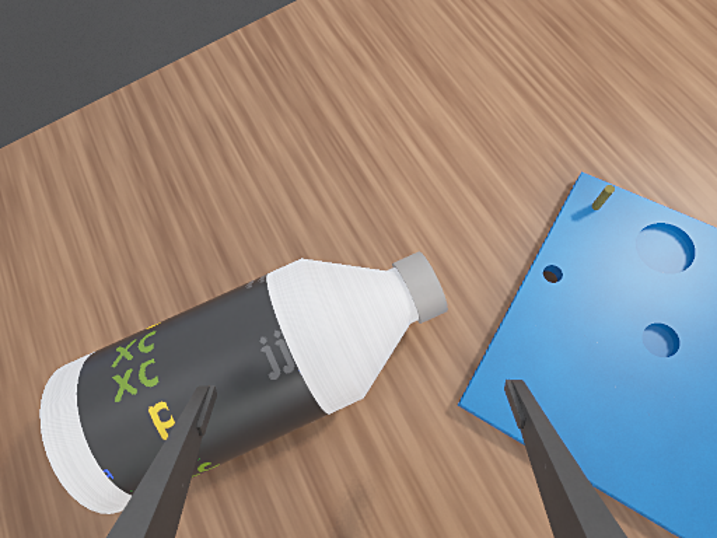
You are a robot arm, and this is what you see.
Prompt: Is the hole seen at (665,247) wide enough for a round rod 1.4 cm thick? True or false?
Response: true

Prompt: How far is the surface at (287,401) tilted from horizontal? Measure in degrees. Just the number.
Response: 50

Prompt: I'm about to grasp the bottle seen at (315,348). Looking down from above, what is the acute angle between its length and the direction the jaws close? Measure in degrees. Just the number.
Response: 23

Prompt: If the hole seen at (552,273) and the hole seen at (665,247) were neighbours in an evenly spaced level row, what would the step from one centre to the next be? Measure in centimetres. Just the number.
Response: 5.6

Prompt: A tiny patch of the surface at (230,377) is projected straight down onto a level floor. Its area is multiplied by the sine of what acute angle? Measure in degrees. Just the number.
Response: 72

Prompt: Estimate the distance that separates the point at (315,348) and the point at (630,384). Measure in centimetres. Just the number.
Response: 14.5

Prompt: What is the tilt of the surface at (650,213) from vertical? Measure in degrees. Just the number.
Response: 90

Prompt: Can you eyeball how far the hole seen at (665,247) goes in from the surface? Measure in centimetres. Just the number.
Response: 0.5

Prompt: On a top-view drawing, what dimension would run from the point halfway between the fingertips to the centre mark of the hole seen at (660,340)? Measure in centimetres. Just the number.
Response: 13.4

